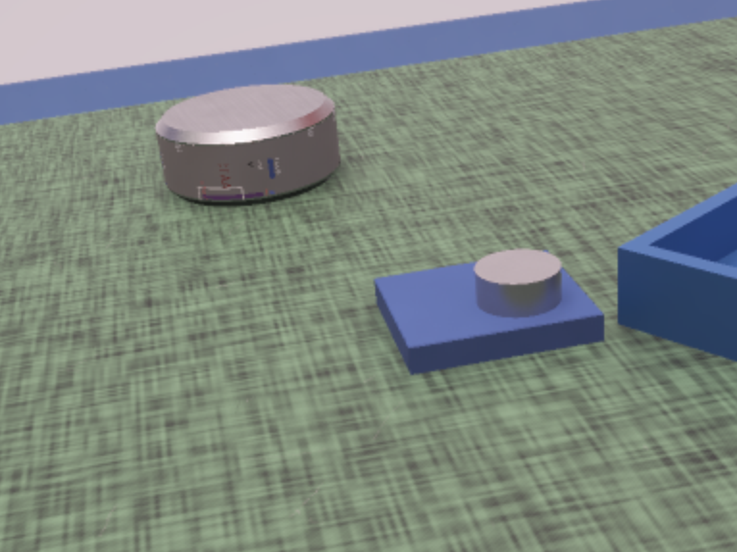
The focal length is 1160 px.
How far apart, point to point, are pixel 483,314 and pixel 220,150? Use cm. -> 18.3 centimetres
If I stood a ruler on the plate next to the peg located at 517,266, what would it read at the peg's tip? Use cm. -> 1.2 centimetres
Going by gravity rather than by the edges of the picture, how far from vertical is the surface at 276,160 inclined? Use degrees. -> 0 degrees
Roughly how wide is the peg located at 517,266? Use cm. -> 2.9 centimetres
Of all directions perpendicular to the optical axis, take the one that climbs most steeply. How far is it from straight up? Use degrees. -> 24 degrees
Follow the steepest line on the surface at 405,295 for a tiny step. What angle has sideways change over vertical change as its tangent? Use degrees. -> 90 degrees
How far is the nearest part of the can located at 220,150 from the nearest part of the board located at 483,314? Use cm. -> 12.3 centimetres
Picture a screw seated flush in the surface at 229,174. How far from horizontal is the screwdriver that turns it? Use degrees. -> 0 degrees
